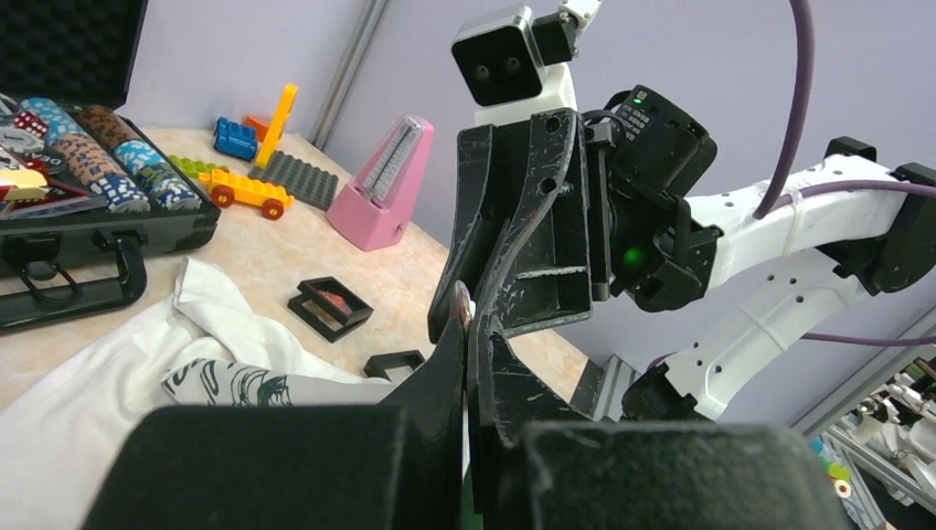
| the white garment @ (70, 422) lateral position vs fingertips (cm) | 27.6 to the left |
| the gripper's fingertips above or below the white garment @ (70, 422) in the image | above |
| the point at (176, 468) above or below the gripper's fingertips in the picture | below |
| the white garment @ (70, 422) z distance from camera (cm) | 32.0 |
